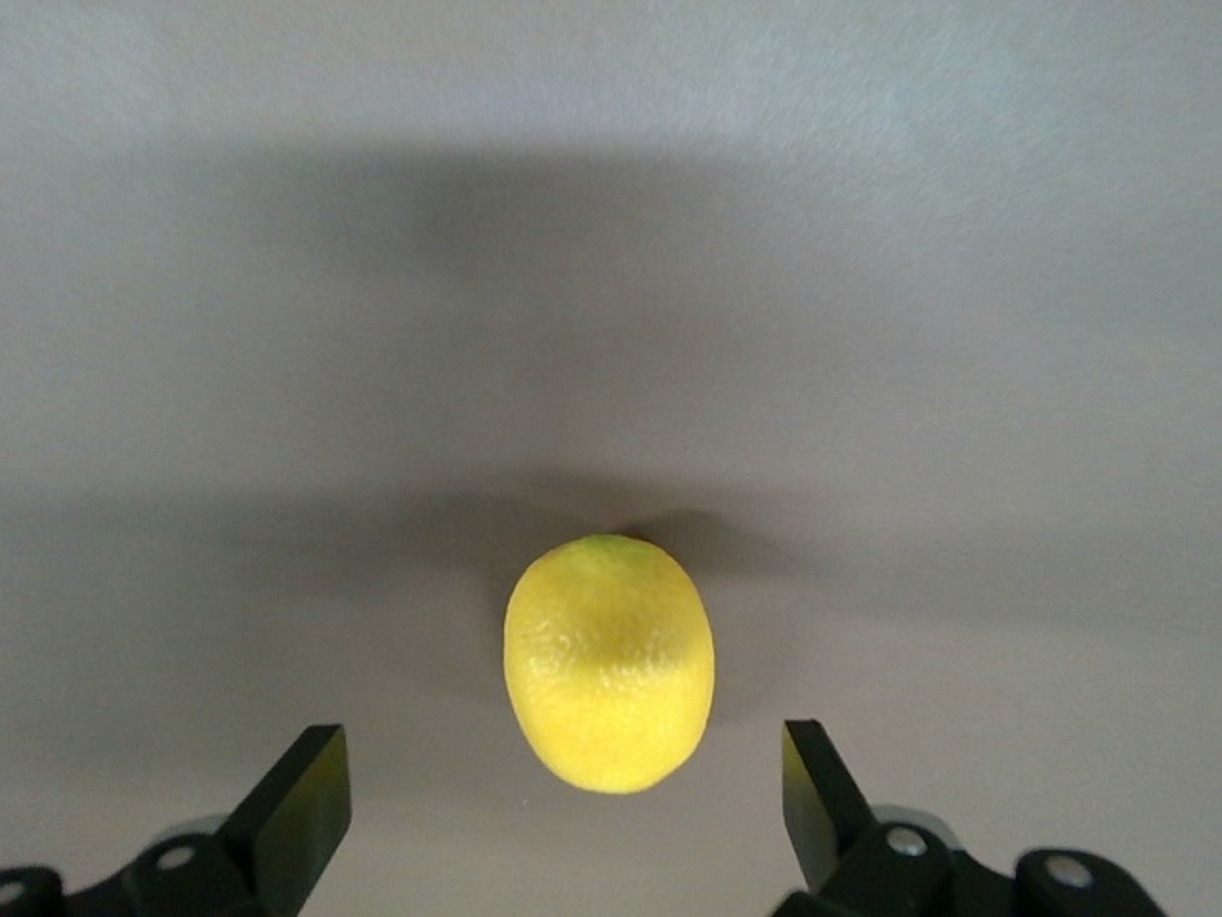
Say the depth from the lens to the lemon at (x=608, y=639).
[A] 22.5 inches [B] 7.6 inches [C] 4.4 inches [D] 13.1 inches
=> B
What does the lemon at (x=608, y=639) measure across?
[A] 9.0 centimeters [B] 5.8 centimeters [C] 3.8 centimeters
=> B
